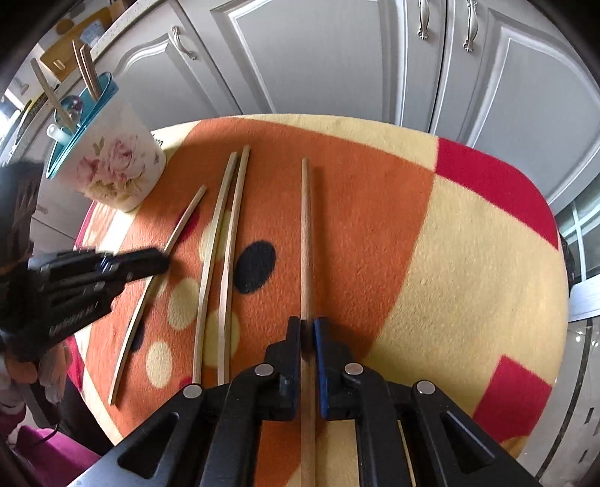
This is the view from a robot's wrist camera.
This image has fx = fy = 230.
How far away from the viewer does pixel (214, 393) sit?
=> I'd estimate 7.0 cm.
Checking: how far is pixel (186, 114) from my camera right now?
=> About 50.5 cm from the camera.
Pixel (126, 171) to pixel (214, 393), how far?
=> Approximately 21.7 cm.
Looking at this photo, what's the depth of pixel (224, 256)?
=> 15.5 cm, roughly.
